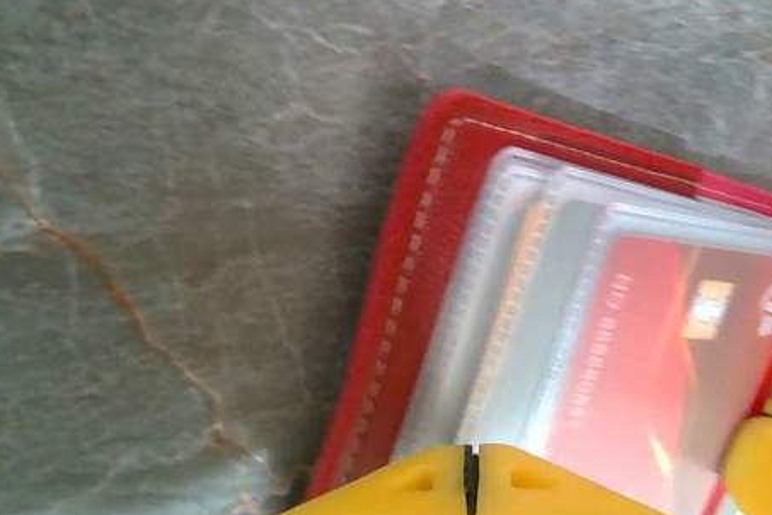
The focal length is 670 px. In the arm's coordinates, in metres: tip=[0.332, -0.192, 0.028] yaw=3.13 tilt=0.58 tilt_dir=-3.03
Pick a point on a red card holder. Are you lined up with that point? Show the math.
Red card holder: pixel (460, 132)
Spot straight below the gripper: (412, 415)
Error right in the image ≈ 0.005 m
Error up in the image ≈ 0.046 m
Image right, in the arm's axes = (cos(yaw), sin(yaw)) = (cos(3.13), sin(3.13)) = (-1.000, 0.012)
Image up, in the arm's axes = (-sin(yaw), cos(yaw)) = (-0.012, -1.000)
Move = error right × image right + error up × image up = 0.005 × (-1.000, 0.012) + 0.046 × (-0.012, -1.000) = (-0.006, -0.046) m
Goal = tip + move = (0.332, -0.192) + (-0.006, -0.046) = (0.326, -0.238) m
Distance to move = √((-0.006)² + (-0.046)²) = 0.046 m
Lined up (within 0.02 m)? 0.046 ≥ 0.02, so no
